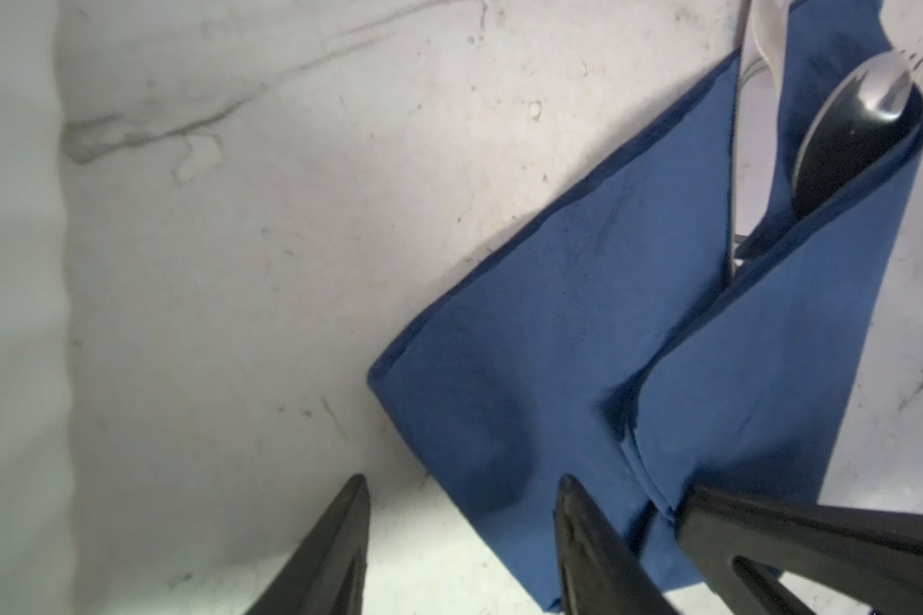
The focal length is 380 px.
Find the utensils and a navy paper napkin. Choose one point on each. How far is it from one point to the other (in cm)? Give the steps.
Utensils: at (854, 124), depth ≈ 12.3 cm
Navy paper napkin: at (549, 358), depth ≈ 10.5 cm
Gap in the image plane ≈ 12.3 cm
Depth gap = 12.3 - 10.5 = 1.8 cm
Total distance = sqrt(gap in the image plane^2 + depth gap^2) = sqrt(12.3^2 + 1.8^2) = 12.4 cm
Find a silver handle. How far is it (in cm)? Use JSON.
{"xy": [761, 95], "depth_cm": 11.7}
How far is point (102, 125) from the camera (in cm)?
7.0
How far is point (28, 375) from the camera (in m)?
0.07
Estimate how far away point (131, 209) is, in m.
0.07
